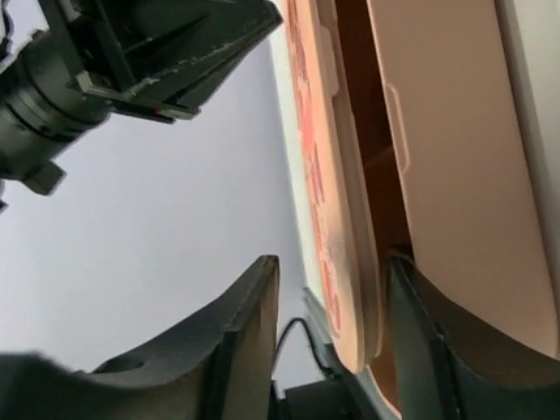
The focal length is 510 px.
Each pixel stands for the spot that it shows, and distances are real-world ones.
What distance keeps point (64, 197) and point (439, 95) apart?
71.3 cm

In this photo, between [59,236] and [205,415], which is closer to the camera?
[205,415]

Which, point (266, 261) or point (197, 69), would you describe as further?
point (197, 69)

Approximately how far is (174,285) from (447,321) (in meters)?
0.73

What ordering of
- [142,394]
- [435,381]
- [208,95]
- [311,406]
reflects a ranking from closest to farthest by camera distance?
[142,394] < [435,381] < [208,95] < [311,406]

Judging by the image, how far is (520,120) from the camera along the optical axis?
0.485ft

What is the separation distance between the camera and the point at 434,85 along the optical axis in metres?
0.14

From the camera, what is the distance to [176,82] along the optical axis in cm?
27.7

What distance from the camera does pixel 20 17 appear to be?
73.2 cm

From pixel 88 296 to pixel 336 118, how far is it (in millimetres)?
706

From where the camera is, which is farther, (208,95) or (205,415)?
(208,95)

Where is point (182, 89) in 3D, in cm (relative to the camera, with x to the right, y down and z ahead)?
(-5.4, -6.7, 29.1)

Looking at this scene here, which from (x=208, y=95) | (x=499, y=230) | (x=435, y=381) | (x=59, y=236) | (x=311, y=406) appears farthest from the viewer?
(x=59, y=236)

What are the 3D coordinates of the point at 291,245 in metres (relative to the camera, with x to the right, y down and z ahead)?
(0.020, 0.055, 0.799)

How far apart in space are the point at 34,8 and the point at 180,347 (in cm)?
77.9

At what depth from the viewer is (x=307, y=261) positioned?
720mm

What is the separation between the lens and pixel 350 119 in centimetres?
15.4

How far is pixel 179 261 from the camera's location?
78.6 centimetres

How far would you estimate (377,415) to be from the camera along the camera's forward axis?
0.42 meters

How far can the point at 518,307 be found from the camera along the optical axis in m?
0.14

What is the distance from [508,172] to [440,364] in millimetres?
84

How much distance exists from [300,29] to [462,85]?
0.07 metres

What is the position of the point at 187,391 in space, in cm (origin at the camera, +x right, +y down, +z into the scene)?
(-1.1, 2.1, 6.1)
